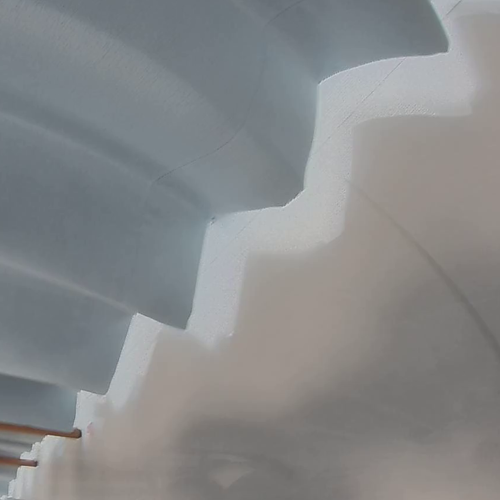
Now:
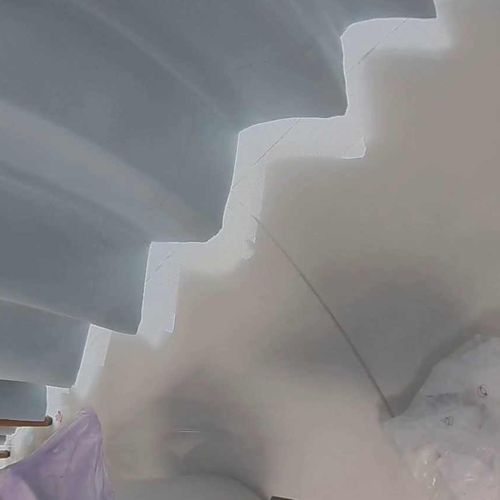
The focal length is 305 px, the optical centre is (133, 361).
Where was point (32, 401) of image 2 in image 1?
[60, 408]
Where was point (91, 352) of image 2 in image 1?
[132, 354]
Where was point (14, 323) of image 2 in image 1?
[42, 313]
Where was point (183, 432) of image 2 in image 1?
[238, 466]
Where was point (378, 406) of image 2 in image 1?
out of view
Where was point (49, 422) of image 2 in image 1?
[78, 435]
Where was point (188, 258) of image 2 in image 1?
[257, 239]
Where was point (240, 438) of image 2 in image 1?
[321, 485]
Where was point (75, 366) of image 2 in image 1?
[110, 370]
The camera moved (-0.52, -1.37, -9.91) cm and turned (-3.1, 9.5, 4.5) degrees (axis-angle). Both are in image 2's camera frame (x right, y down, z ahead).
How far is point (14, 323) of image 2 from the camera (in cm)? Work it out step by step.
In image 1: (42, 313)
Lens distortion: too large to triangulate
Depth by eye ~ 48.9 cm
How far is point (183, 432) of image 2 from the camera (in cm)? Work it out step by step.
In image 1: (238, 466)
Lens distortion: too large to triangulate
Depth by eye ~ 39.0 cm
